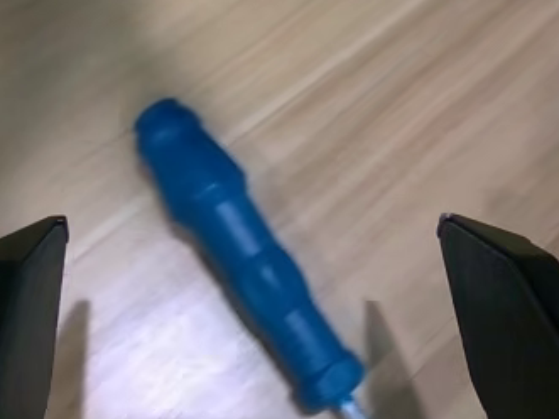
Is the spot at (490, 203) in front of the spot at (213, 247), as seen from the camera?
Nope
How far is the spot at (461, 304) from where the picture was taken in cm? Tell me briefly.
Looks like 12.4 centimeters.
What's the length of the vector from the spot at (431, 29) to the spot at (7, 21) in cm? Tell me briefly.
Looks like 13.6 centimeters.
Estimate how far from the lens the spot at (320, 281) is. (Unit: cm) Tell me briefly.
Looks like 18.8 centimeters.
What's the 3D distance the spot at (134, 21) to the spot at (213, 247) in cm? Tell me briefly.
Around 8.2 centimeters, point to point.
How far is it from the spot at (490, 203) over to the spot at (461, 304) in cm? Tell me briefly.
roughly 8.7 centimeters
If I'm looking through this camera, how far away is the spot at (134, 21) in cm? Answer in a sentence.
I'd estimate 20.7 centimeters.
Checking: how far is the spot at (431, 29) from my camera right now in cm? Tell me briefly.
22.4 centimeters from the camera.
